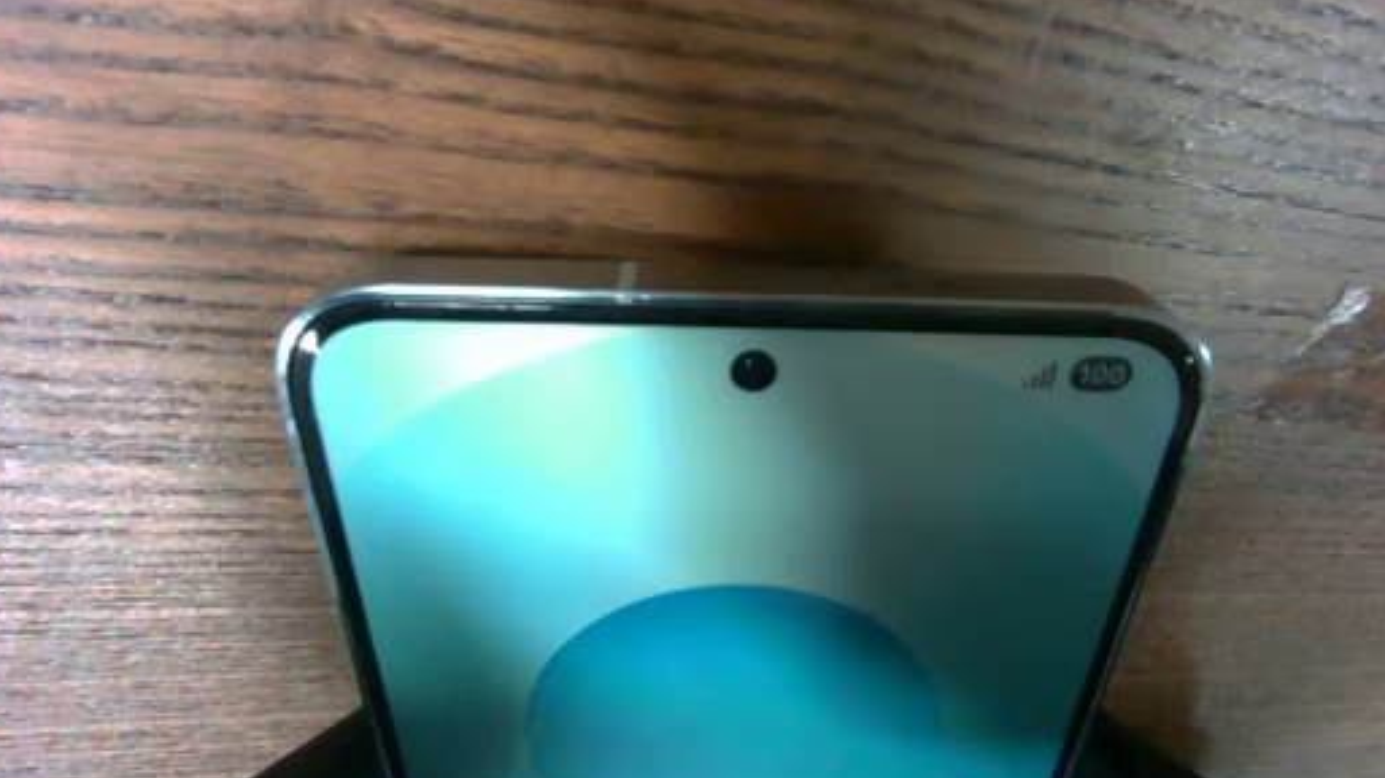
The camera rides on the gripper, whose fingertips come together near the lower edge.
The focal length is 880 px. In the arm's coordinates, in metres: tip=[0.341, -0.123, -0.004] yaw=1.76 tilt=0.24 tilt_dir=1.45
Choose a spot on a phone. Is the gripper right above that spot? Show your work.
Phone: at (743, 528)
Spot straight below the gripper: (733, 748)
Error right in the image ≈ 0.000 m
Error up in the image ≈ 0.035 m
Image right, in the arm's axes = (cos(yaw), sin(yaw)) = (cos(1.76), sin(1.76)) = (-0.188, 0.982)
Image up, in the arm's axes = (-sin(yaw), cos(yaw)) = (-0.982, -0.188)
Move = error right · image right + error up · image up = 0.000 · (-0.188, 0.982) + 0.035 · (-0.982, -0.188) = (-0.034, -0.007) m
New position = tip + move = (0.341, -0.123) + (-0.034, -0.007) = (0.307, -0.130) m
Distance to move = √((-0.034)² + (-0.007)²) = 0.035 m
Lined up (within 0.02 m)? 0.035 ≥ 0.02, so no
